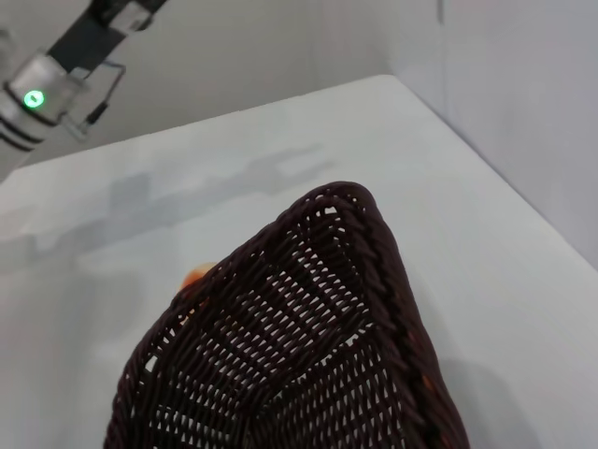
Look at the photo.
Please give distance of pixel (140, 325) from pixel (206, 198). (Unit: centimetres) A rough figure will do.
around 20 centimeters
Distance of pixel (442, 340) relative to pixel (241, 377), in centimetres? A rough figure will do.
around 16 centimeters
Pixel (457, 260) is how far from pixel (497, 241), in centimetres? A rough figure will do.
around 5 centimeters
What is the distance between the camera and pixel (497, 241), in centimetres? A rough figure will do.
around 53 centimeters
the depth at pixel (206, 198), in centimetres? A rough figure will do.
around 68 centimeters
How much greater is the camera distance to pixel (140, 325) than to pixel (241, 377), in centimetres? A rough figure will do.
around 11 centimeters
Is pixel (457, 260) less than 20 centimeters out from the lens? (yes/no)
no
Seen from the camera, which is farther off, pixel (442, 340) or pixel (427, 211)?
pixel (427, 211)
